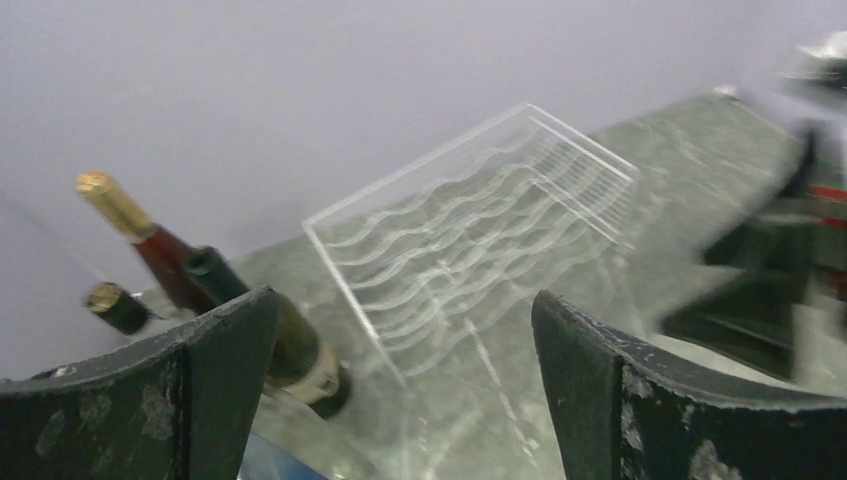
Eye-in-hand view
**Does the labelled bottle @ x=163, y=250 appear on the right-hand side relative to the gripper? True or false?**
false

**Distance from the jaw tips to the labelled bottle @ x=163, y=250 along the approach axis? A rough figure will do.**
about 0.19 m

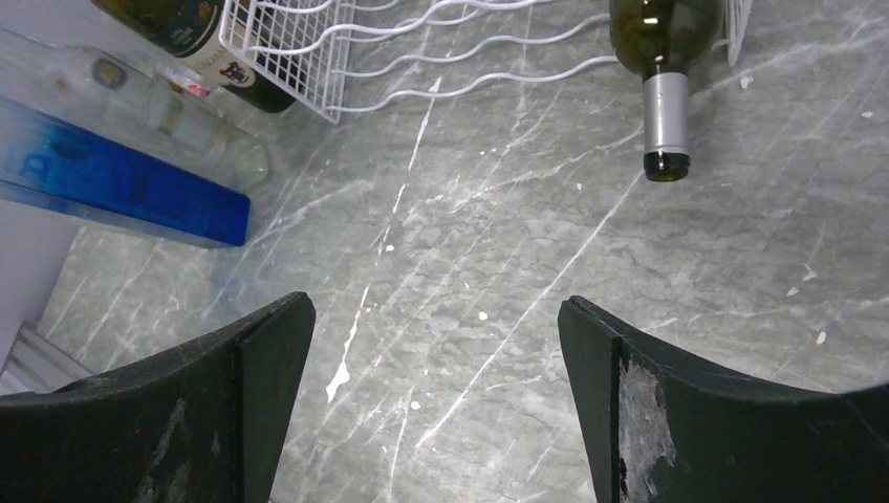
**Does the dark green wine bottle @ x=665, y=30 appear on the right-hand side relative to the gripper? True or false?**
true

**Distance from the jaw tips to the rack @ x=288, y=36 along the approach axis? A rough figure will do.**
about 0.36 m

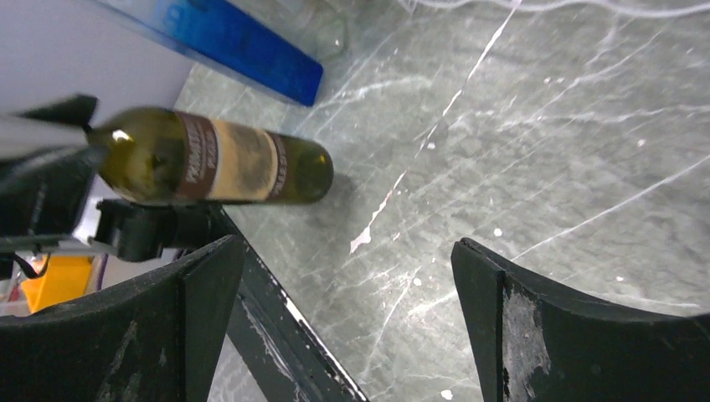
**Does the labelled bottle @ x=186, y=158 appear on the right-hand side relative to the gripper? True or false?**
false

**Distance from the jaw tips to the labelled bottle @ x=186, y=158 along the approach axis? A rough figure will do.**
about 0.11 m

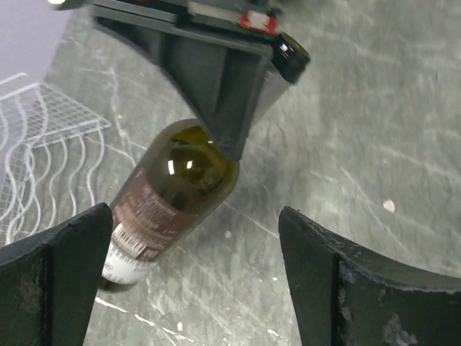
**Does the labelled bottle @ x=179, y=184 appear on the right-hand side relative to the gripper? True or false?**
false

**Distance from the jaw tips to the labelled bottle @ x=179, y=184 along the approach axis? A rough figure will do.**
about 0.05 m

